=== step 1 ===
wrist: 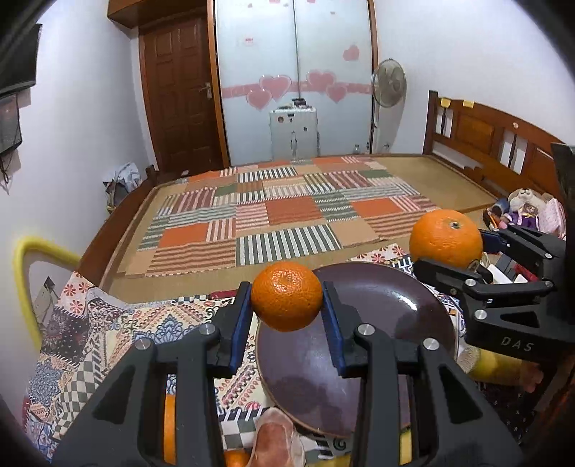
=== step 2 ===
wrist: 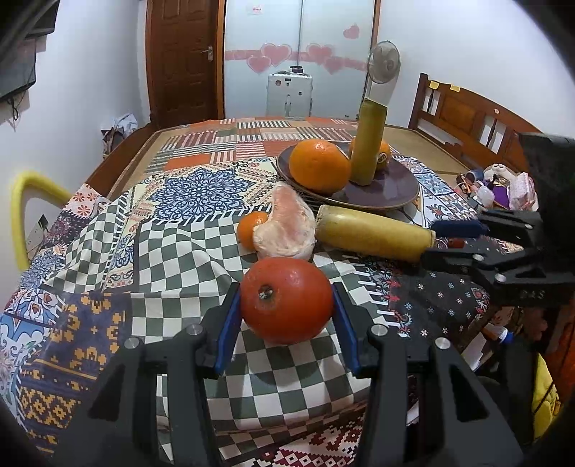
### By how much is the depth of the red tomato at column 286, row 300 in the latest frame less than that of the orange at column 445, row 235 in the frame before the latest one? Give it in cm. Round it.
3 cm.

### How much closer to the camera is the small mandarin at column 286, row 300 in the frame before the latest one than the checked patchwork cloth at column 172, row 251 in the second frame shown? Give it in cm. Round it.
7 cm.

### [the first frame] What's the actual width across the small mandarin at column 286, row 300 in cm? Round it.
4 cm.

